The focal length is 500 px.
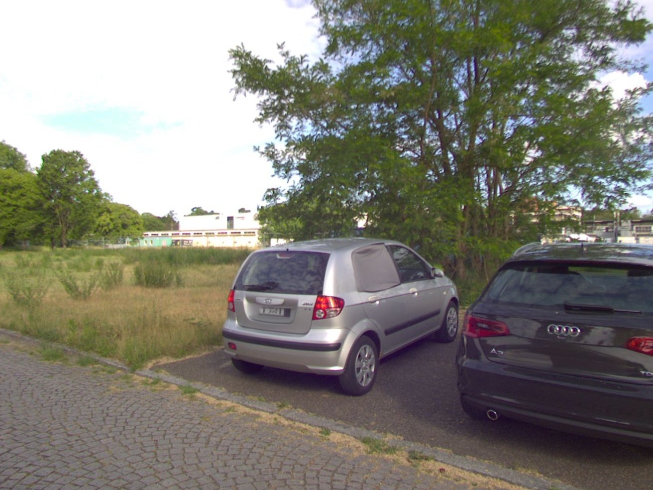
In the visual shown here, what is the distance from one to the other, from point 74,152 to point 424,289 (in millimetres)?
57021

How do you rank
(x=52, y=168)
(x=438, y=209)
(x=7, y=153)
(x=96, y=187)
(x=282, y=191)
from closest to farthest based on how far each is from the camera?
(x=438, y=209) < (x=282, y=191) < (x=52, y=168) < (x=96, y=187) < (x=7, y=153)

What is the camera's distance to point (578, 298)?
3.62 metres

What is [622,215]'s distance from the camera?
34.2 feet

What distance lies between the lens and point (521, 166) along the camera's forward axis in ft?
33.6

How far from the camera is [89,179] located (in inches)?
2164

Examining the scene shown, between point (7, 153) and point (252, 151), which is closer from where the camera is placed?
point (252, 151)

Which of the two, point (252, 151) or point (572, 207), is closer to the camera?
point (572, 207)

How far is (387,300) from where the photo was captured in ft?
17.0

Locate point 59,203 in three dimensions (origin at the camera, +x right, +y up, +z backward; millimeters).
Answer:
(-28272, 4223, -50847)

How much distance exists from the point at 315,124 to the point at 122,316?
521 centimetres

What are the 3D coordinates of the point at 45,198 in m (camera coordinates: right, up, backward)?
(-30.14, 4.75, -51.19)

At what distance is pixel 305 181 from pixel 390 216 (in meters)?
2.76

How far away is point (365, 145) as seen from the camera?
8678 mm

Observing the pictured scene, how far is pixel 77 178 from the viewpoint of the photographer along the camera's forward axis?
52316mm

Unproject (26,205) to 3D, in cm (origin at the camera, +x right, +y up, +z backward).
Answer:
(-3376, 425, -5371)

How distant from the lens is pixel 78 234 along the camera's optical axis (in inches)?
2107

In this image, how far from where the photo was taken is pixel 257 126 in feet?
29.6

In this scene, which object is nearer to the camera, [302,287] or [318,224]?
[302,287]

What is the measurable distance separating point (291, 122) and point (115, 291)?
732cm

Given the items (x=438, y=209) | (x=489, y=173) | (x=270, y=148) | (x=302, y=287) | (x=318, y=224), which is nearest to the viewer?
(x=302, y=287)

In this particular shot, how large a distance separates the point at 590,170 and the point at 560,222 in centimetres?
591

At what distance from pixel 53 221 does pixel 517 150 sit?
54.5 meters
